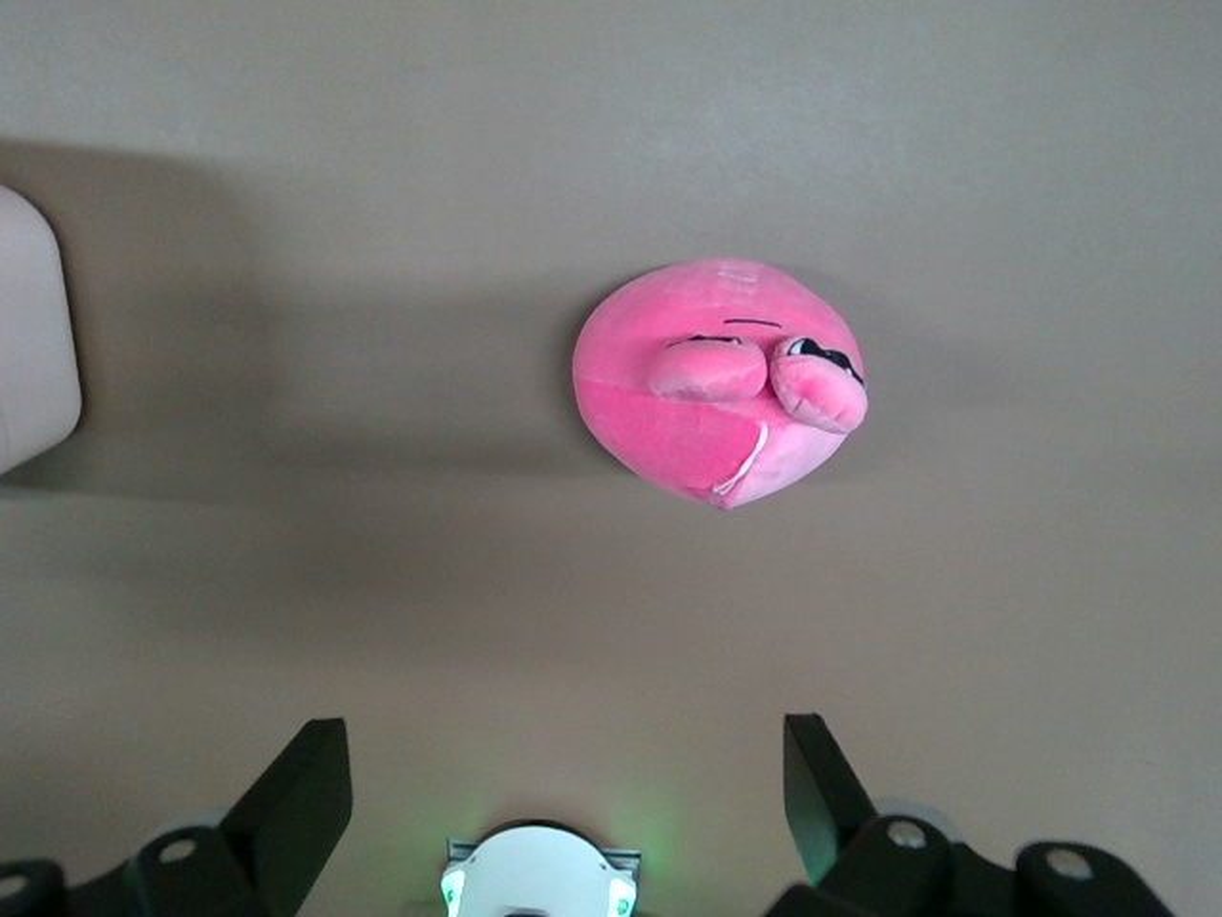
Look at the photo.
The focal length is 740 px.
> Any idea how wide the pink plush toy is?
[A] 10.0 inches
[B] 6.4 inches
B
> At what distance from the camera does the pink plush toy appear?
[A] 7.1 inches
[B] 14.1 inches
B
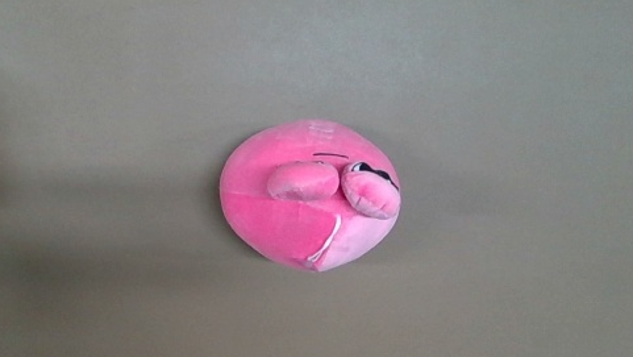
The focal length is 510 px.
> At what distance from the camera does the pink plush toy appear?
[A] 16.5 inches
[B] 9.1 inches
A
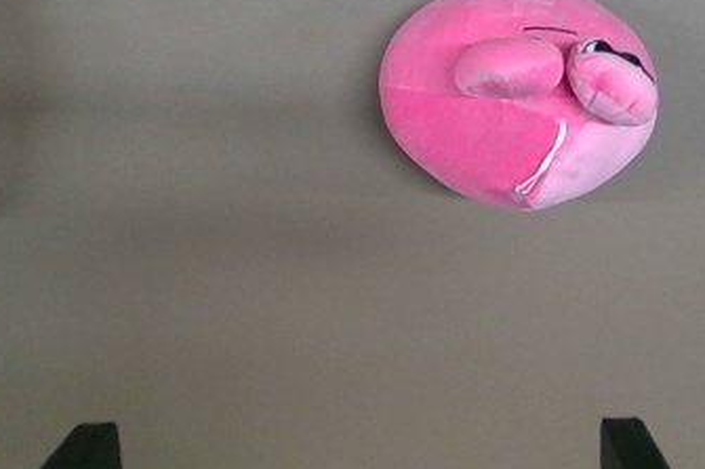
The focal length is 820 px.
> At what distance from the camera does the pink plush toy appear?
[A] 3.7 inches
[B] 17.7 inches
[C] 8.1 inches
B
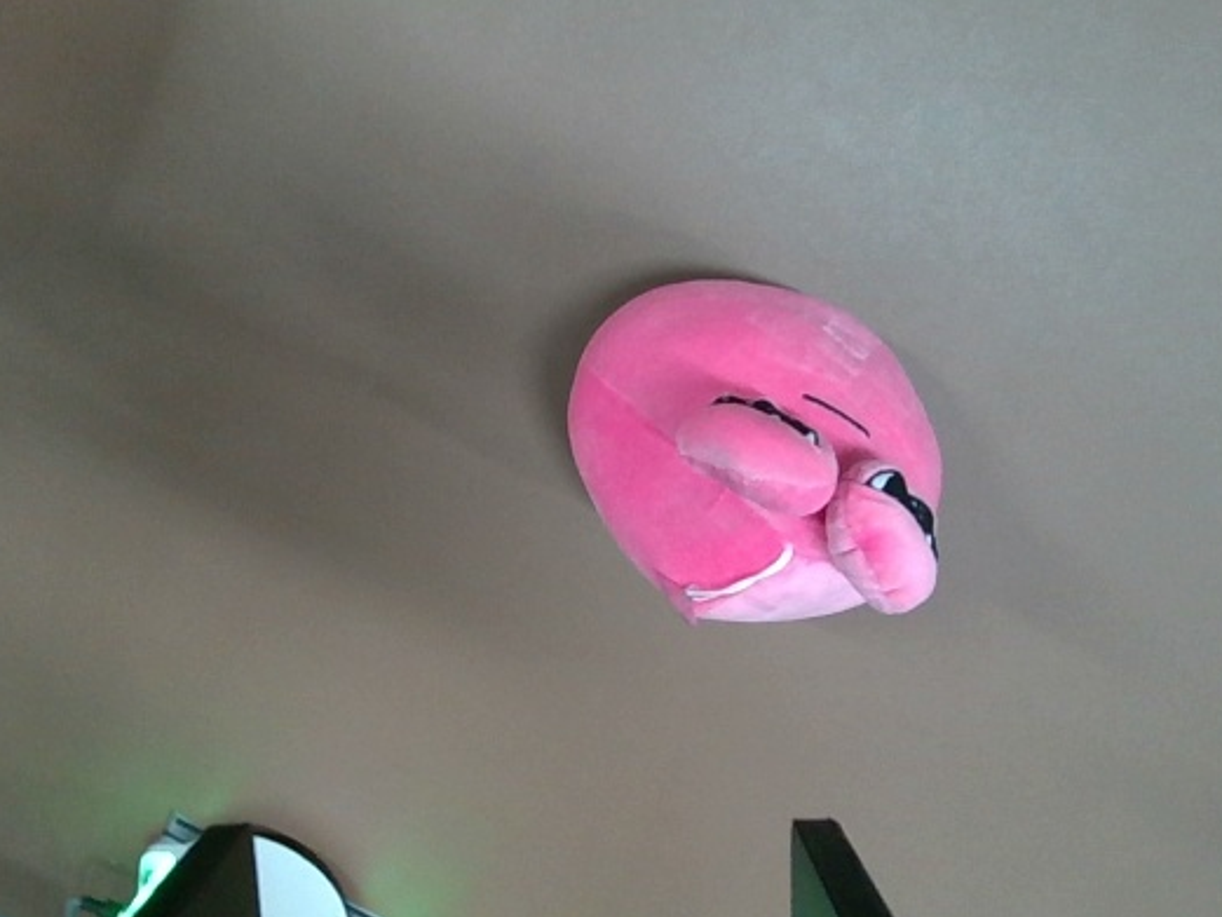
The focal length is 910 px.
> At what distance from the camera does the pink plush toy appear?
[A] 6.6 inches
[B] 12.6 inches
B
